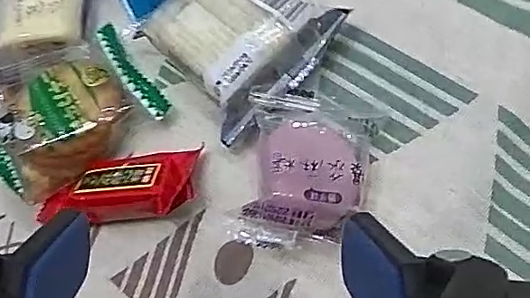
After a horizontal flip of the picture, which one should I tell a viewer is the leftmost, the round purple snack or the red bar?
the round purple snack

Suppose the round purple snack is centered in the frame; which way should the camera turn to center the red bar instead, left or right?
left

